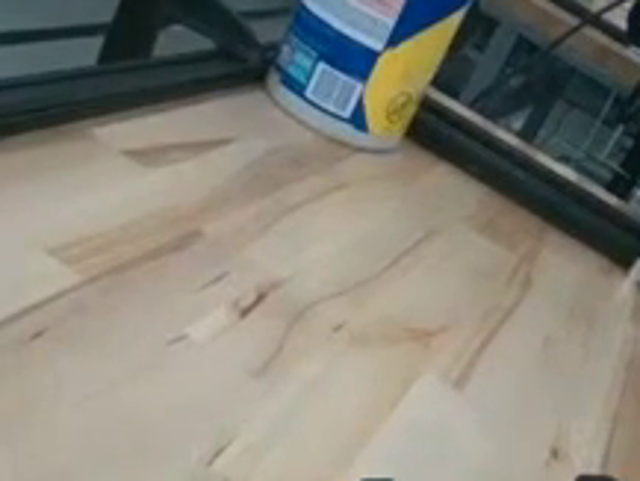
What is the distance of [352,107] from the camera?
671 mm

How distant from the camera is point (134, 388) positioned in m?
0.352

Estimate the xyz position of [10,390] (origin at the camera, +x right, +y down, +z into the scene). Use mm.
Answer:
(-102, 51, 324)

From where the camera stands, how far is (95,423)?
1.075ft

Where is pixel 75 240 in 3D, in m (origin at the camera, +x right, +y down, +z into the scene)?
(-0.104, 0.001, 0.424)

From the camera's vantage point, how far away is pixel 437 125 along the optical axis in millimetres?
769

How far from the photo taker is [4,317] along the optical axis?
35.8cm

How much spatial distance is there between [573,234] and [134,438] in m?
0.488

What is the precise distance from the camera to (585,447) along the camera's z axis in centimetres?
45.3

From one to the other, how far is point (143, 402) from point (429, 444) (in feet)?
0.410

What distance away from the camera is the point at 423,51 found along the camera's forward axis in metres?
0.664

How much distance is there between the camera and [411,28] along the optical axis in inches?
25.57

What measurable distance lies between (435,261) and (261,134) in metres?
0.144

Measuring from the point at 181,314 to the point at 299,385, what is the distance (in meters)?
0.058

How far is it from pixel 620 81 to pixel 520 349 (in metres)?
1.457

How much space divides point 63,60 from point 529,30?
159.6cm

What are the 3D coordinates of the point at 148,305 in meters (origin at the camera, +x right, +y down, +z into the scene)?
(-0.070, 0.028, 0.403)

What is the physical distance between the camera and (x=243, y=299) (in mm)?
441
